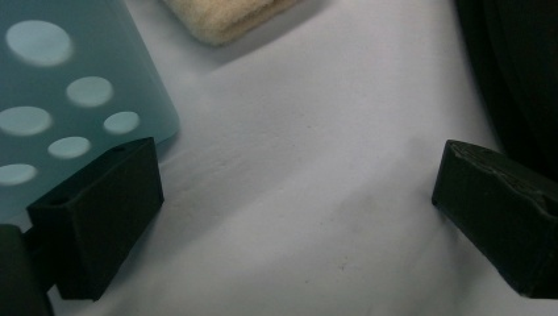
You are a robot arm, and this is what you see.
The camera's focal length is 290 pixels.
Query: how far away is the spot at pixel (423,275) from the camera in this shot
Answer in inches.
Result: I'd estimate 3.5 inches.
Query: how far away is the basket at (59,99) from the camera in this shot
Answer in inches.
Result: I'd estimate 2.6 inches.
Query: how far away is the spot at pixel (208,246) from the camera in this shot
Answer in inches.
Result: I'd estimate 3.6 inches.
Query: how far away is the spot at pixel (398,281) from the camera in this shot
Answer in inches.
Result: I'd estimate 3.4 inches.
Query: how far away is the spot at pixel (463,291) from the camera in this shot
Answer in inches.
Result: I'd estimate 3.4 inches.
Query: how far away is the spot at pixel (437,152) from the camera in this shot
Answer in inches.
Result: I'd estimate 4.2 inches.
